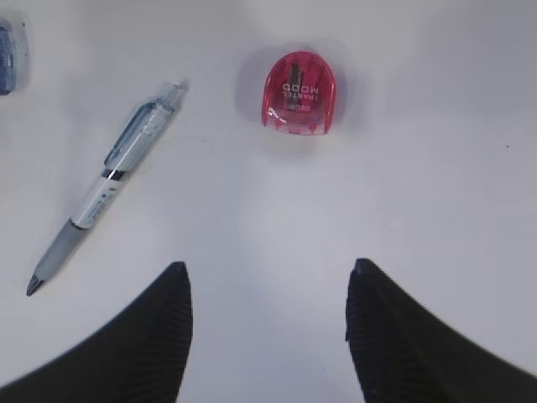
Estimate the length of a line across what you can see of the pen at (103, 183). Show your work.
True size ~ 14.5 cm
Endpoints: (27, 286), (177, 85)
Apparent size = sqrt((177 - 27)**2 + (286 - 85)**2) = 251 px
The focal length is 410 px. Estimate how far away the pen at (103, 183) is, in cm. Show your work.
Distance = focal length * true size / apparent size = 410 * 14.5 / 251 = 23.7 cm
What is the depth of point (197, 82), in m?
0.225
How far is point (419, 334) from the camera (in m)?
0.079
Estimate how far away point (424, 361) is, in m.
0.070
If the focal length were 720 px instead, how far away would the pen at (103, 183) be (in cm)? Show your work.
Distance = focal length * true size / apparent size = 720 * 14.5 / 251 = 41.6 cm
